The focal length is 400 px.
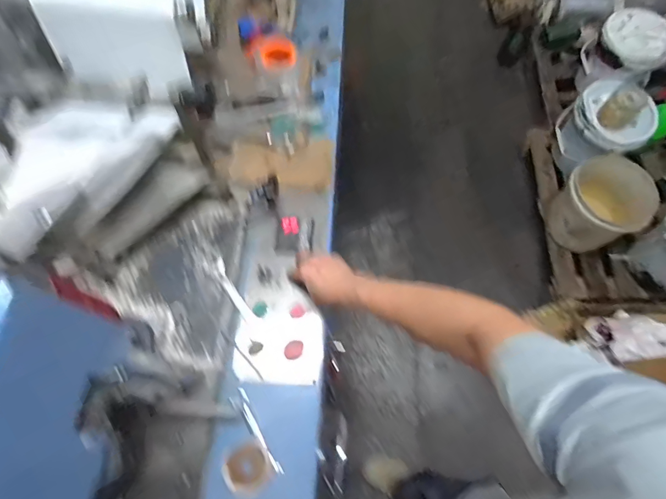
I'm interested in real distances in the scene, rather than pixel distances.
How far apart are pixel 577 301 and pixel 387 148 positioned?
93.6 centimetres

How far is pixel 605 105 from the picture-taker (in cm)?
133.8

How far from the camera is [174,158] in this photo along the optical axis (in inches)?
29.25

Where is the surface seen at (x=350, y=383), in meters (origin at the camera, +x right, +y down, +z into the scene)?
(0.063, 0.481, 1.433)

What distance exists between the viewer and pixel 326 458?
731 mm

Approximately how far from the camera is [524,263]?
1.493m

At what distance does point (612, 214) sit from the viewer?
1.436m

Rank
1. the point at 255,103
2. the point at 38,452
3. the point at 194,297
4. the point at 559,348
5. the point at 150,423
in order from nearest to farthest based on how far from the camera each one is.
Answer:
1. the point at 38,452
2. the point at 559,348
3. the point at 150,423
4. the point at 194,297
5. the point at 255,103

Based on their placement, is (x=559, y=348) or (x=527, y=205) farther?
(x=527, y=205)

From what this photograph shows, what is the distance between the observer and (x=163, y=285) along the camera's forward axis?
745 mm

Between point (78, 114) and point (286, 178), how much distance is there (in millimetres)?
380

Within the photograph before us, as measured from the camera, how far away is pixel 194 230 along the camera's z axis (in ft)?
2.547

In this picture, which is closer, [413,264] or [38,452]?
[38,452]

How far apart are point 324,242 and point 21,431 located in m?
0.558

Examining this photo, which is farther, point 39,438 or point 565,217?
point 565,217

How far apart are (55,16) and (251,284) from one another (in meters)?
0.555

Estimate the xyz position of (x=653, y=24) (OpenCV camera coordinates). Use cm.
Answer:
(125.6, -88.3, 149.4)

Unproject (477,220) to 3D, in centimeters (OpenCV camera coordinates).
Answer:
(58.0, -11.5, 156.7)

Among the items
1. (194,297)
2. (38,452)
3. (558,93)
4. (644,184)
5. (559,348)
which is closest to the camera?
(38,452)

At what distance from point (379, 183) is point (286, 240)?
925 mm

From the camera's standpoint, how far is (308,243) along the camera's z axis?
0.777 metres

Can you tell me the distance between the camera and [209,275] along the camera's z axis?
73.9cm

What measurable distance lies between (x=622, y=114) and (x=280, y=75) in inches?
46.67
